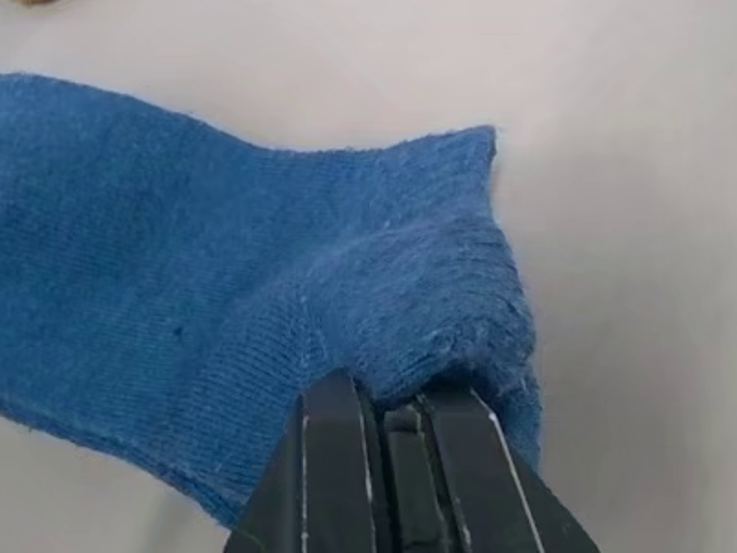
1. Quick one: depth of point (188, 372), in cm? No need to be exact.
13
2. how about point (460, 331), is it farther than 3.5cm from the camera
Yes.
3. Depth check: which is nearer the camera, point (458, 388) or point (221, 342)?
point (458, 388)
4. What distance separates the sock at (182, 280) from the camera, in cm? No need to be exact.
15
5. How far are point (188, 372) and point (458, 388) from each other, in cm? No need to be exact.
6
6. Compute the depth of point (48, 359) in camera coordinates. (in cm) No need to be exact.
14
